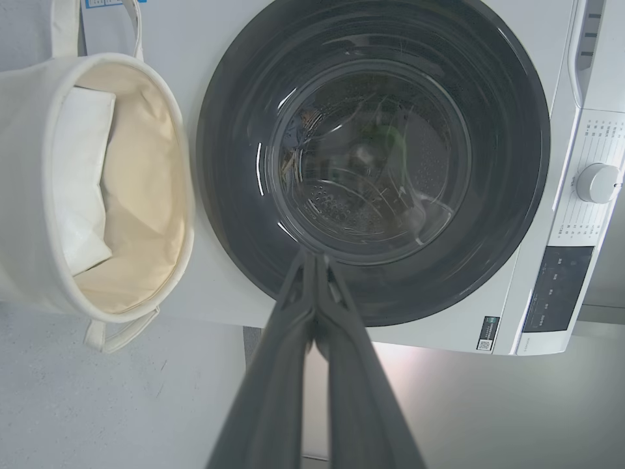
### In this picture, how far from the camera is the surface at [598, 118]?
33.3 centimetres.

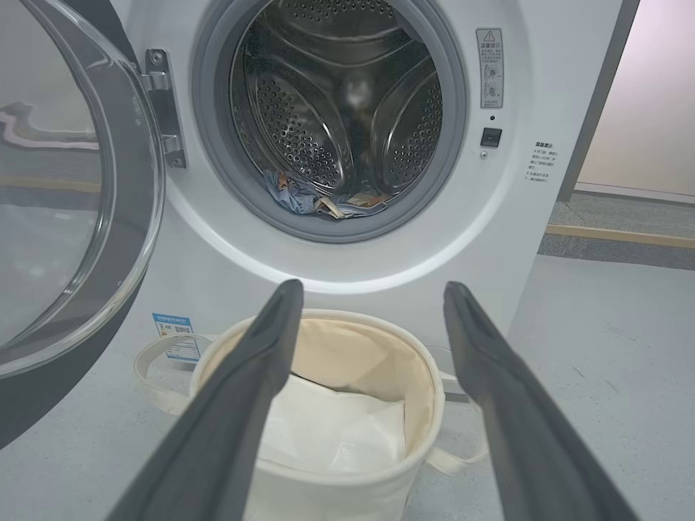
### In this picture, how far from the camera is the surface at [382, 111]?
73.4 centimetres.

